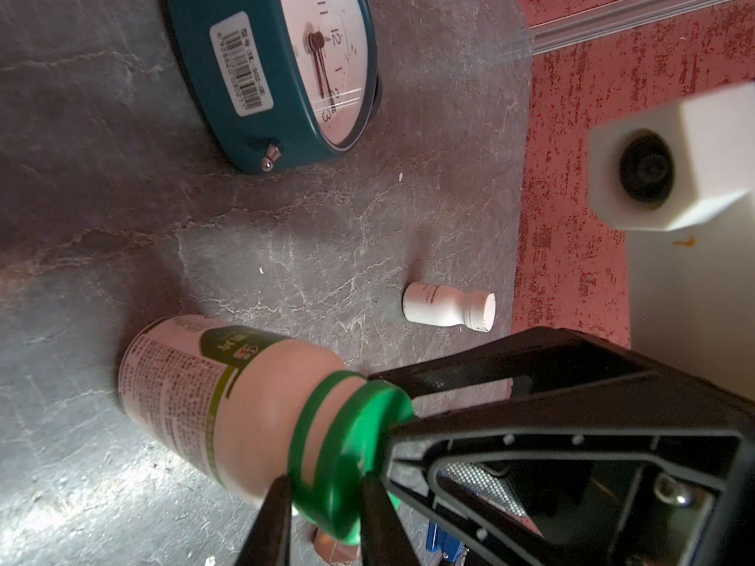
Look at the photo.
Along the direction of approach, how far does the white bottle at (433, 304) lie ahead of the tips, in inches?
About 8.5 in.
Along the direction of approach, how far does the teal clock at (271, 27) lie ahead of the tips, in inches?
About 3.5 in.
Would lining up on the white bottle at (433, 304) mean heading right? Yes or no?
yes
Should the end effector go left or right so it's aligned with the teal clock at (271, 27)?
Left for the teal clock at (271, 27).
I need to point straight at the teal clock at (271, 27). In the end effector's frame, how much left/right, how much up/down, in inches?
The alignment correction needed for the teal clock at (271, 27) in the end effector's frame is 0.7 in to the left and 4.2 in up.
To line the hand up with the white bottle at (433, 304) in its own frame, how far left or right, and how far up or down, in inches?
The gripper should go 3.8 in to the right and 2.6 in down.
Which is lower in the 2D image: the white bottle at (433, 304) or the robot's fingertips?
In the 2D image, the robot's fingertips appear lower than the white bottle at (433, 304).
